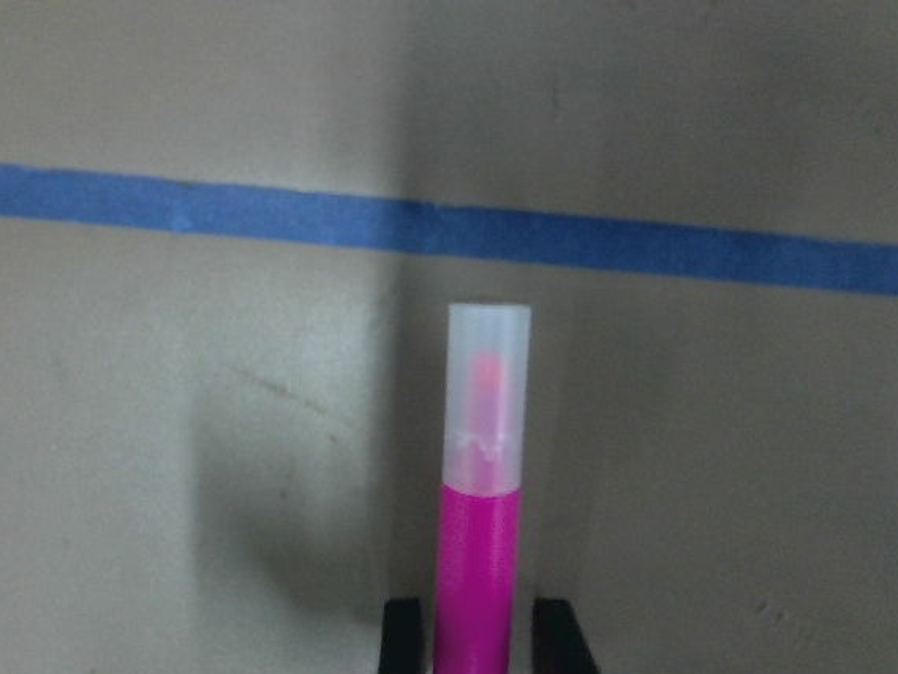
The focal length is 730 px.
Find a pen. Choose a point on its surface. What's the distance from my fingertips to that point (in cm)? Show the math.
Where the fingertips would meet: at (476, 645), depth ≈ 16.0 cm
Pen: at (487, 336), depth ≈ 14.0 cm
Forward = object depth - fingertip depth = 14.0 - 16.0 = -2.0 cm
Right of the fingertips ≈ 0.0 cm
Down from the fingertips ≈ -6.6 cm
Total distance = √(forward² + right² + down²) = √((-2.0)² + 0.0² + (-6.6)²) = 6.9 cm
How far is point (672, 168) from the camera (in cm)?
14.2
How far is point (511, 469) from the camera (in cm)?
14.3
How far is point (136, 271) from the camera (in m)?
0.143
